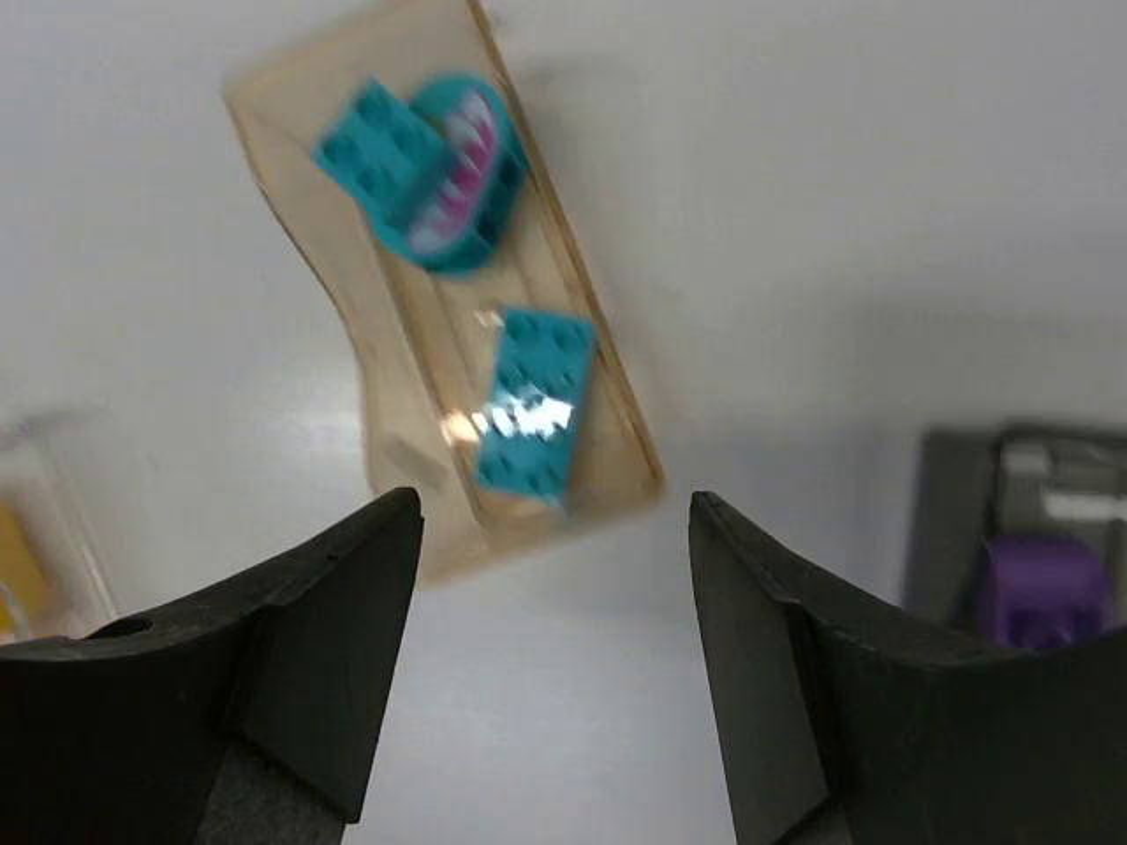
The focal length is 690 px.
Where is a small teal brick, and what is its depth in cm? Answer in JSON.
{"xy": [546, 351], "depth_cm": 23.4}
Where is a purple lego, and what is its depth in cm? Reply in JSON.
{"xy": [1046, 594], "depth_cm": 21.2}
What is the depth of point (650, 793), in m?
0.255
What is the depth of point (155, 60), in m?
0.272
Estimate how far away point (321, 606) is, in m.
0.093
